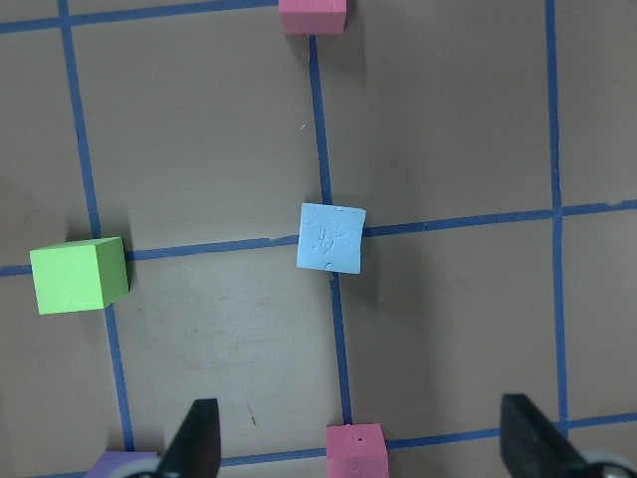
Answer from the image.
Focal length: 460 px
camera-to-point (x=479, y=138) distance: 18.7 inches
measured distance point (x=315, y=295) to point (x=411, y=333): 4.4 inches
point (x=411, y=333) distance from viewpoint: 19.6 inches
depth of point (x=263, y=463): 20.1 inches
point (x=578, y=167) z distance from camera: 19.0 inches
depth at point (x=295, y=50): 18.1 inches
